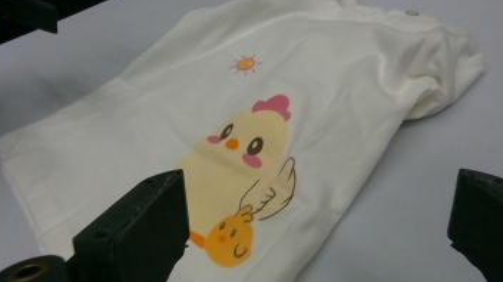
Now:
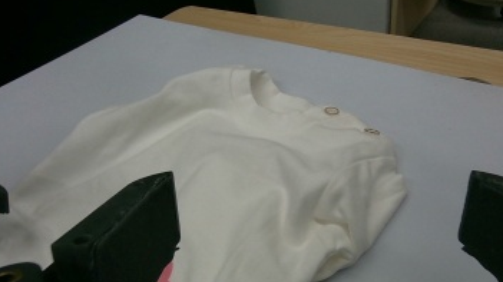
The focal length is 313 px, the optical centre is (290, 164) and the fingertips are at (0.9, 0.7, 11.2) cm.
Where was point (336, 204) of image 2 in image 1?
[431, 57]
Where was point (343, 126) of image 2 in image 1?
[424, 21]
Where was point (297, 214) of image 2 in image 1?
[396, 67]
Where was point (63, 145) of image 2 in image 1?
[171, 32]
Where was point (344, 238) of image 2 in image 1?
[436, 85]
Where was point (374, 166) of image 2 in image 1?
[458, 43]
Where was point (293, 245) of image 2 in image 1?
[391, 90]
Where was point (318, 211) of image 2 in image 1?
[414, 64]
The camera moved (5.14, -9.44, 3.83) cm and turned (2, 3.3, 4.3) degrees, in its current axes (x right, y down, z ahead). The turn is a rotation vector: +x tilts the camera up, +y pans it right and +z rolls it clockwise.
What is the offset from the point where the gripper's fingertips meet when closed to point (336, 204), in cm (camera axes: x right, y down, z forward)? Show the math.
Match in image 1: (431, 57)
Lens distortion: small
Corrected for the turn = (431, 57) rotated by (-2, -3.3, -4.3) degrees = (401, 62)
Disparity in y = 62 − 204 = -142 px
Pixels from centre = 62 − 164 = -102 px
Depth = (focal length × move down − pixels from centre × move ahead) ÷ disparity = (313 × (-9.44) − (-102) × 3.83) ÷ (-142) = (-2954.72 − (-390.66)) ÷ (-142) = -2564.06 ÷ (-142) = 18.1 cm
Right of the camera = (x − centre x) × depth ÷ focal length = (336 − 290) × 18.1 ÷ 313 = 2.7 cm
Down from the camera = (y − centre y) × depth ÷ focal length = (204 − 164) × 18.1 ÷ 313 = 2.3 cm
From the fingertips = (right, down, depth) − fingertips = (2.7, 2.3, 18.1) − (0.9, 0.7, 11.2) = (1.8, 1.6, 6.9) cm
Would closing now pinch that exact spot? no
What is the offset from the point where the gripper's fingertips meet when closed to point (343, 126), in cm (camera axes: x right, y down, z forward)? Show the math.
Match in image 1: (424, 21)
Lens distortion: small
Corrected for the turn = (424, 21) rotated by (-2, -3.3, -4.3) degrees = (391, 28)
Disparity in y = 28 − 126 = -98 px
Pixels from centre = 28 − 164 = -136 px
Depth = (focal length × move down − pixels from centre × move ahead) ÷ disparity = (313 × (-9.44) − (-136) × 3.83) ÷ (-98) = (-2954.72 − (-520.88)) ÷ (-98) = -2433.84 ÷ (-98) = 24.8 cm
Right of the camera = (x − centre x) × depth ÷ focal length = (343 − 290) × 24.8 ÷ 313 = 4.2 cm
Down from the camera = (y − centre y) × depth ÷ focal length = (126 − 164) × 24.8 ÷ 313 = -3.0 cm
From the fingertips = (right, down, depth) − fingertips = (4.2, -3.0, 24.8) − (0.9, 0.7, 11.2) = (3.3, -3.7, 13.6) cm
Would closing now pinch that exact spot? no
